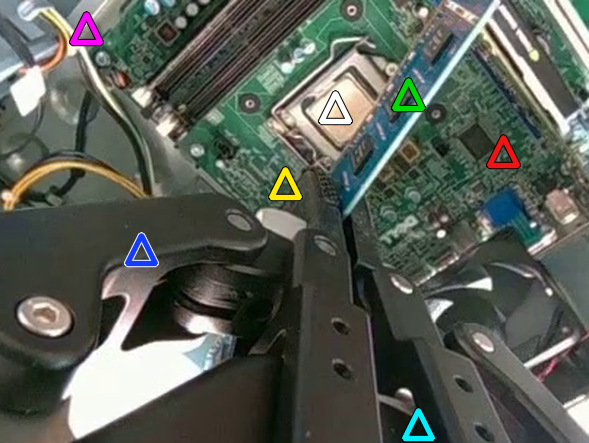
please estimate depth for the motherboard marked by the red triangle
34.6 centimetres
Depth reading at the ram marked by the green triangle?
16.0 centimetres
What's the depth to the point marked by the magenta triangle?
32.4 centimetres
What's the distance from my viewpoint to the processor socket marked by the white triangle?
33.0 centimetres
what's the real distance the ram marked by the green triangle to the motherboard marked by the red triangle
20.7 centimetres
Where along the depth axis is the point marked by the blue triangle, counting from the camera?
9.6 centimetres
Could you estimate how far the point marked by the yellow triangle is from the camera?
35.8 centimetres
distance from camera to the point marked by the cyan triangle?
9.1 centimetres
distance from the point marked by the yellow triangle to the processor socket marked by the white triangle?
5.7 centimetres
